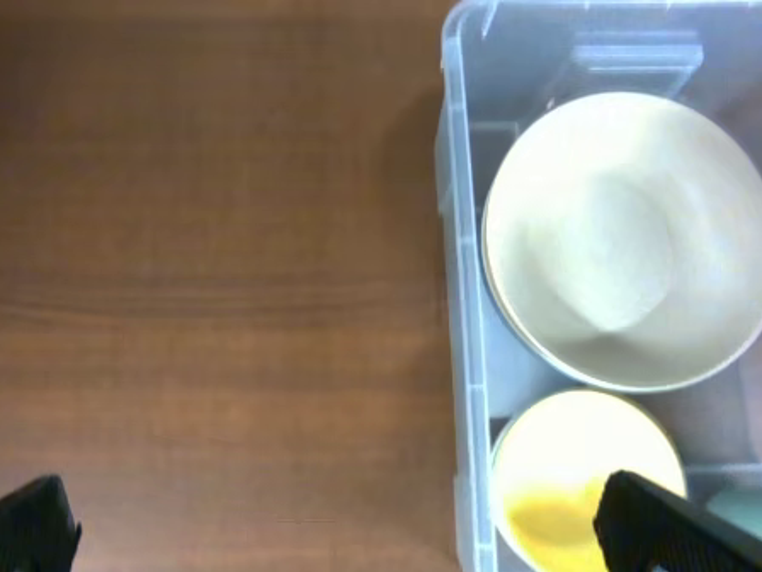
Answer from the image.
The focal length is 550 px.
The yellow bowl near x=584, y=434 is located 0.338 m from the end effector's fingertips.
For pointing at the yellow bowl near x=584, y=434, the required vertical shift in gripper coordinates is down.
